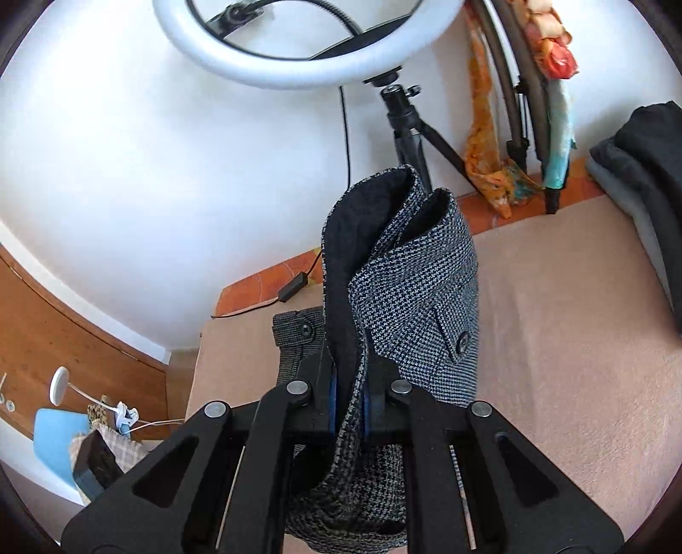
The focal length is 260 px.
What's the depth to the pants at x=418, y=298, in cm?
~10.9 cm
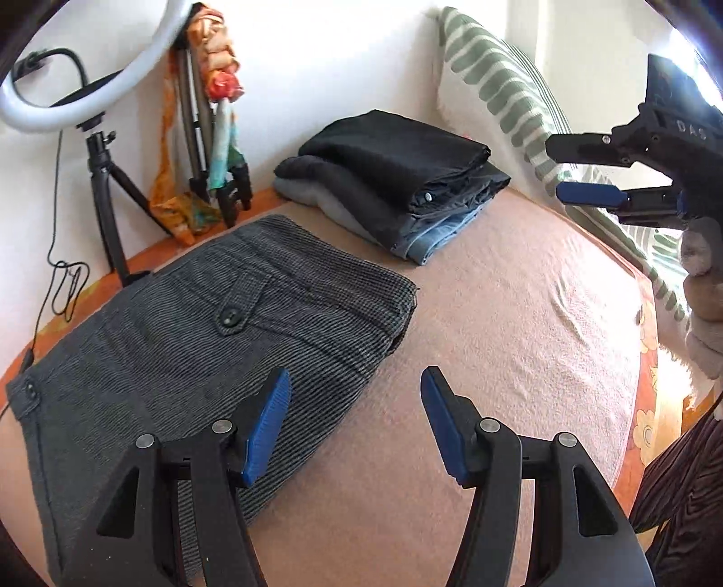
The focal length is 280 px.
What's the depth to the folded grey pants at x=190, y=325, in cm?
~20.1 cm
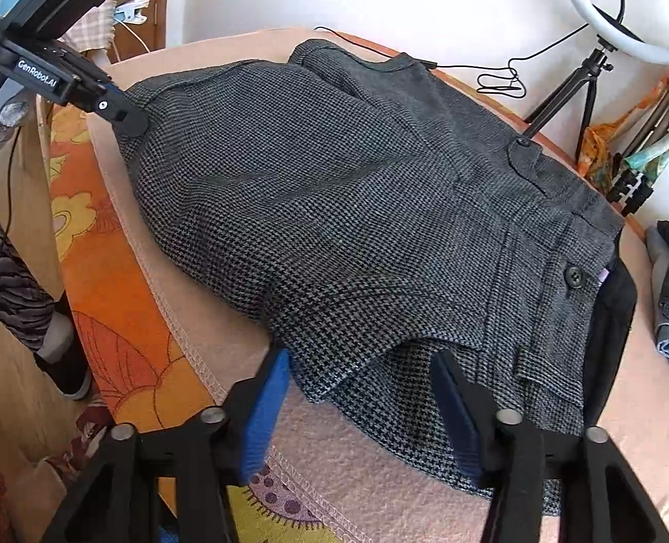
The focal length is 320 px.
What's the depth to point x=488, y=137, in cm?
~32.1 cm
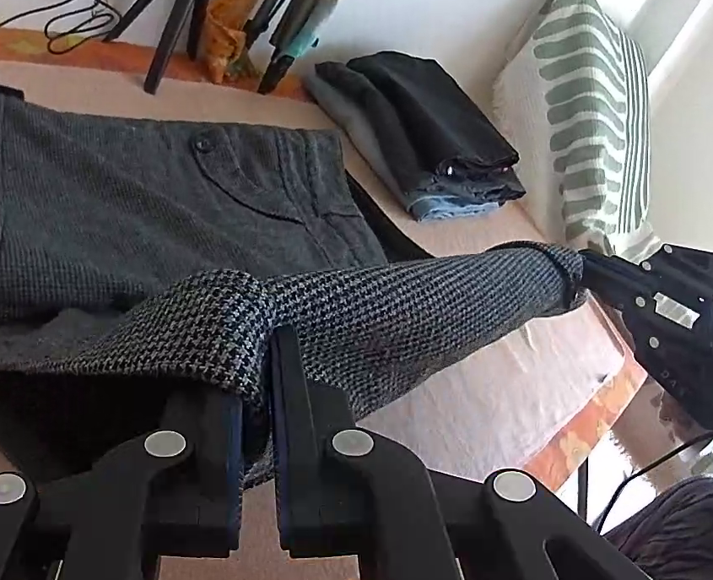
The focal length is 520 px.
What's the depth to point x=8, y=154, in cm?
~30.1 cm
